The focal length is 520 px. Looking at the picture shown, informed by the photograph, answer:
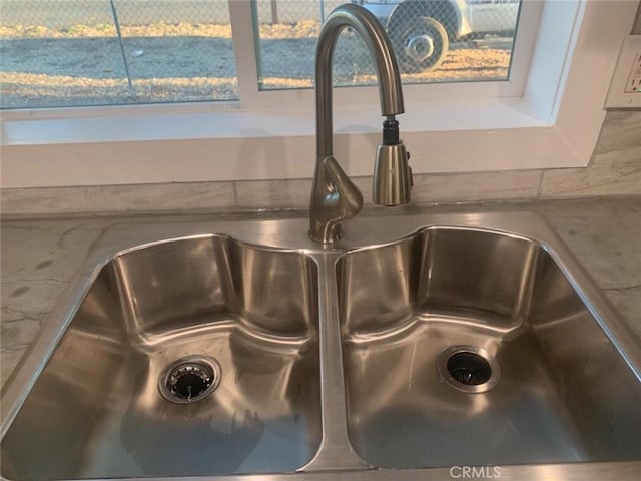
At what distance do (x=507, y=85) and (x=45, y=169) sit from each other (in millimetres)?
915

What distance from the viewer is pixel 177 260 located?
932mm

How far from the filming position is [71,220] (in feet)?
3.30

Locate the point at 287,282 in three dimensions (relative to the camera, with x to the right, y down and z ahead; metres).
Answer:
(-0.06, 0.07, 0.91)

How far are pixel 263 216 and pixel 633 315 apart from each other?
0.63m

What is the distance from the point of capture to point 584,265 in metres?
0.85

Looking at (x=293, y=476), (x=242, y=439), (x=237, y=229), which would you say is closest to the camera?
(x=293, y=476)

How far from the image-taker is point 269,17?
1.00 metres

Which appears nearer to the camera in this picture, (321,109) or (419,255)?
(321,109)

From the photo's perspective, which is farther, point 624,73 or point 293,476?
point 624,73

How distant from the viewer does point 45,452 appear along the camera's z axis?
0.65 m

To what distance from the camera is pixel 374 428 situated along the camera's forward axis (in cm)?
78

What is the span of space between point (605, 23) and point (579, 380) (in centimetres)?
57

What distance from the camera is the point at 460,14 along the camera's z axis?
1012mm

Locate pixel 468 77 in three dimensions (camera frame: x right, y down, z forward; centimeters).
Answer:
(30, -34, 107)

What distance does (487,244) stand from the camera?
93 cm

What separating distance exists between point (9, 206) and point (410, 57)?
0.84m

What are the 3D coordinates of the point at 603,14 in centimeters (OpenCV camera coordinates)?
(46, -37, 84)

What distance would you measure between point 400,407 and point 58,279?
0.59 metres

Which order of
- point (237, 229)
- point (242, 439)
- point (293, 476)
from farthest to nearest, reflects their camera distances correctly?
point (237, 229)
point (242, 439)
point (293, 476)

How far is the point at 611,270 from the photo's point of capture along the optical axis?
2.74 ft

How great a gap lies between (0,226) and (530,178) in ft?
3.34

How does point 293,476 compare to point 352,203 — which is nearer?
point 293,476
